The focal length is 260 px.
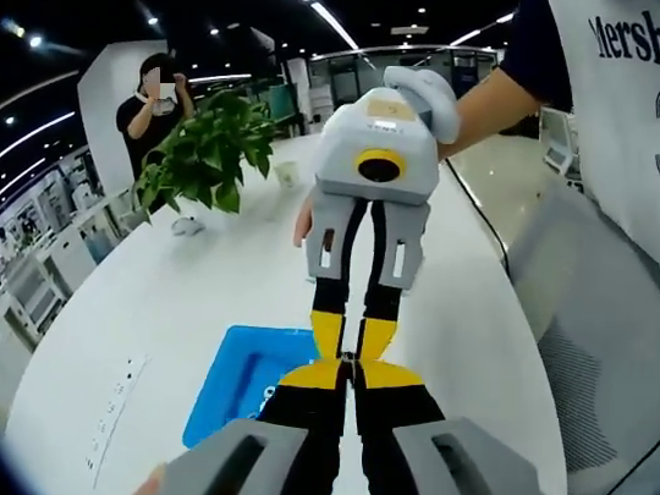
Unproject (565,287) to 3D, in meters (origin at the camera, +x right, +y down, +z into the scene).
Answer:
(0.313, 0.056, 0.235)

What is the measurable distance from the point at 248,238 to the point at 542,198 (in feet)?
1.95

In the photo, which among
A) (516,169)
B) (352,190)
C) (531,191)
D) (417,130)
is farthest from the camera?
(516,169)

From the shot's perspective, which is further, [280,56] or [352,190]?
[280,56]

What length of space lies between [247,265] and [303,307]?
179 mm

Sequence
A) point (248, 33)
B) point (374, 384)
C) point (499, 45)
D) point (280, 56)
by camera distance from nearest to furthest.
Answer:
point (374, 384), point (248, 33), point (280, 56), point (499, 45)

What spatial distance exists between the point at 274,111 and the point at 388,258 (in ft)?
5.67

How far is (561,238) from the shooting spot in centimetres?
25.0

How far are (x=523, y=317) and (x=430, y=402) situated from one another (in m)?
0.31

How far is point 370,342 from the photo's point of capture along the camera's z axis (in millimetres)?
153

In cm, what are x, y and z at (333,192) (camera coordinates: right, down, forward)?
(0.2, -3.7, 17.2)

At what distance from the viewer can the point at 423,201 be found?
16.4cm

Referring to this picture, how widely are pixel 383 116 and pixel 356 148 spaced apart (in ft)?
0.07

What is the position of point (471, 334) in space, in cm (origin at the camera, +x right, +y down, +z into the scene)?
(17.7, 11.2, 27.9)

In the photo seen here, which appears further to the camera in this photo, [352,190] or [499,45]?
[499,45]

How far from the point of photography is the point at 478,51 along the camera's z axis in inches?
154.18

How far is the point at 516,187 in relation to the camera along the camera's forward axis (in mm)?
2169

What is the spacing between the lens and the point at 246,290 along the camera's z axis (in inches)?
17.19

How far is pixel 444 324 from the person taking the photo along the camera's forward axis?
304 millimetres

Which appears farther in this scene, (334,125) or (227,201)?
(227,201)

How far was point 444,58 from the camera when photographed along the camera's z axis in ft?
14.20

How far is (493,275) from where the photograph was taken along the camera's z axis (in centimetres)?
34.8

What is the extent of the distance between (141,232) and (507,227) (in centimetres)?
230.1
